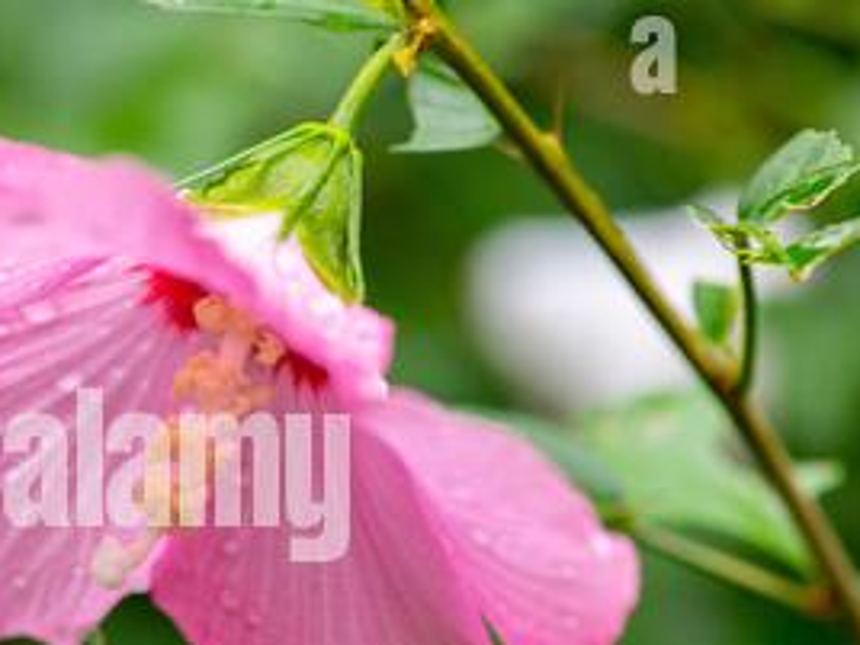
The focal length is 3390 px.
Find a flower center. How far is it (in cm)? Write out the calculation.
Position in the image: (197, 421)
Opposite edges: (120, 585), (245, 312)
Apparent span = sqrt((245 - 120)^2 + (585 - 312)^2) = 300 px
Real span ≈ 2.7 cm
Distance from the camera = focal length * real span / apparent span = 3390 * 2.7 / 300 = 30.5 cm
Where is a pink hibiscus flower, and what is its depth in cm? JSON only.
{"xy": [162, 338], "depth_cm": 31.7}
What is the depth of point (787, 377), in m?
0.46
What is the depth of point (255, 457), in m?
0.31
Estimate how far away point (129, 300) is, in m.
0.32
